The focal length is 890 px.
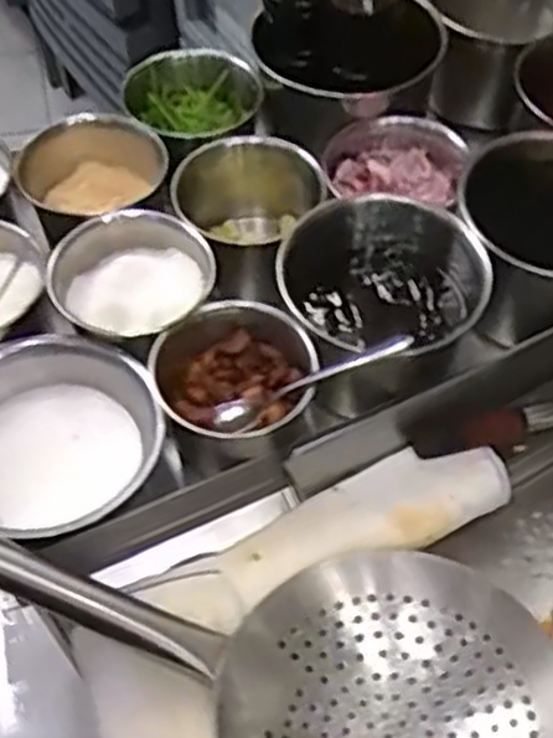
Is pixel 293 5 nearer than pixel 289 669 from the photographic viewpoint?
No

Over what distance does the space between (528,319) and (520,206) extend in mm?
110

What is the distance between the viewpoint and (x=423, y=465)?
26.63 inches

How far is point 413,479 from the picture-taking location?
0.671 metres

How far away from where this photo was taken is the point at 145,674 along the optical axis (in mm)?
579

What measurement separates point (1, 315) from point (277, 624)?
1.007ft

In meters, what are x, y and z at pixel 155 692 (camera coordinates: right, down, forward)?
(-0.080, 0.215, 0.573)

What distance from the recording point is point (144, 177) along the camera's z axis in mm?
834

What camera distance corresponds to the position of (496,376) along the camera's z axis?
0.669 m

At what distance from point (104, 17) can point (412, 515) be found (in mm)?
1440

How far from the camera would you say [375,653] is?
0.627 meters

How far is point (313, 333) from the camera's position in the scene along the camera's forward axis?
2.165 ft

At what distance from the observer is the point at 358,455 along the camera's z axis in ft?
2.195

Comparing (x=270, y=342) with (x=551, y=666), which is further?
(x=270, y=342)

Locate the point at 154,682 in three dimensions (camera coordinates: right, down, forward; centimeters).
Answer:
(-8.2, 20.9, 57.6)

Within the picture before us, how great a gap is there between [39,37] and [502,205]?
1.462 meters

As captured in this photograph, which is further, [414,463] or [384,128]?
[384,128]

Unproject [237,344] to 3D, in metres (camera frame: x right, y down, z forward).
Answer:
(-0.029, -0.017, 0.692)

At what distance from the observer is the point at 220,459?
0.657 meters

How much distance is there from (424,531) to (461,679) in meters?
0.113

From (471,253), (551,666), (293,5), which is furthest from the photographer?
(293,5)

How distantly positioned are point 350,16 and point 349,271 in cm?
19.6

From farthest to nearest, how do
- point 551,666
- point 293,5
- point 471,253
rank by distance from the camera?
point 293,5 > point 471,253 > point 551,666
